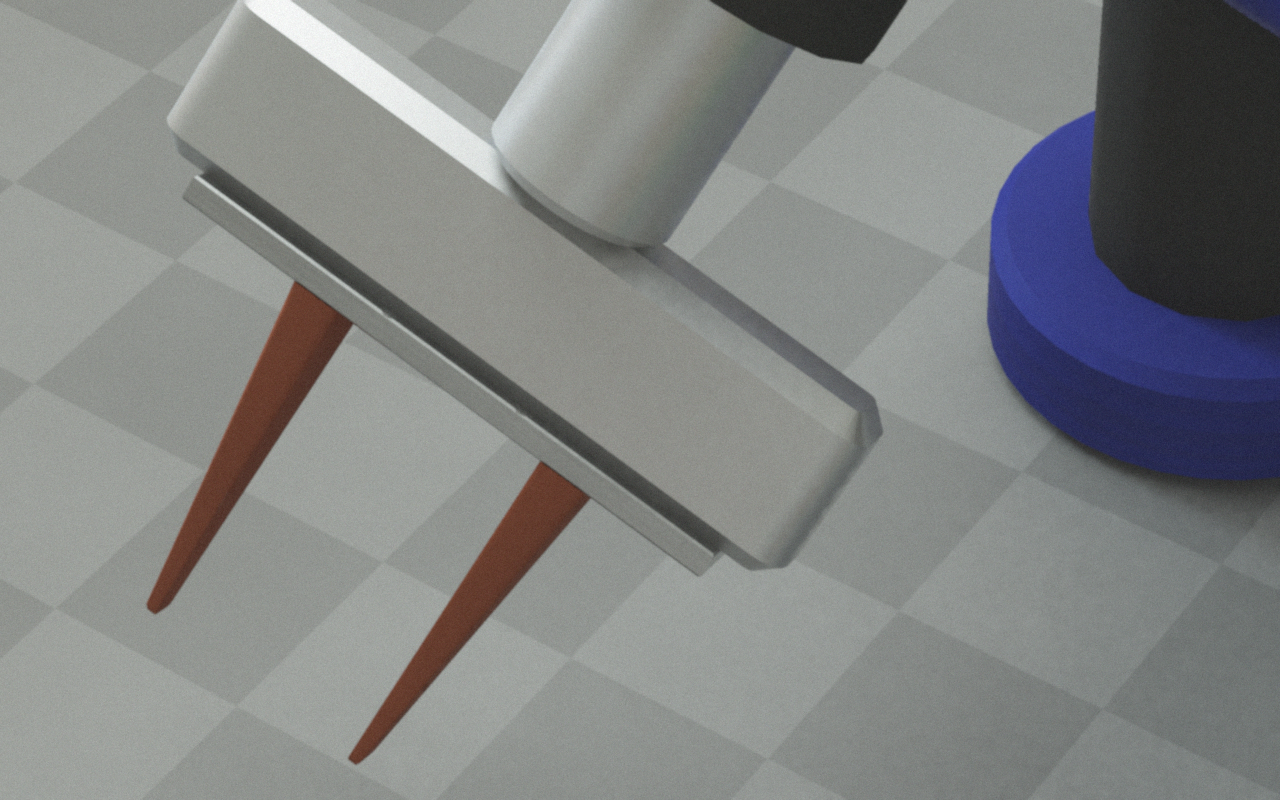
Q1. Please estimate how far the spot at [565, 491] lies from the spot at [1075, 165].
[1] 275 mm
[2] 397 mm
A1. 1

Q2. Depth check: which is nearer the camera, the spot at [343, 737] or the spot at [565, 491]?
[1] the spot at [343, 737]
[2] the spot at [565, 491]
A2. 2

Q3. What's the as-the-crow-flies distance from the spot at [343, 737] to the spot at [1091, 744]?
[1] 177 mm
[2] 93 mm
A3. 1

